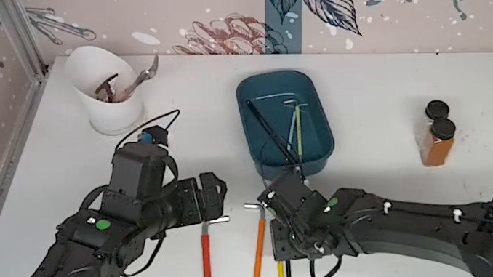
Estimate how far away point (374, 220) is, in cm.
62.8
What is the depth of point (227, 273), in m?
0.911
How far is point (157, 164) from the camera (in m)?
0.650
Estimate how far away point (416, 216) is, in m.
0.593
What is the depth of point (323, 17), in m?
1.214
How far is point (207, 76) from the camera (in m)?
1.254
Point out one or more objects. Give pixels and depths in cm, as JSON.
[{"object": "thin black hex key", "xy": [287, 155], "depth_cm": 106.2}, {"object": "white ceramic utensil cup", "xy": [105, 81], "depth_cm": 104.9}]
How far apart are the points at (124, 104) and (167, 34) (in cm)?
25.3
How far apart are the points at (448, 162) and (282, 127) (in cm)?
34.0
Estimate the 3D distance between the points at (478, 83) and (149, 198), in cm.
86.3
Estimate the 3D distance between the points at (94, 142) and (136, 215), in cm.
51.4
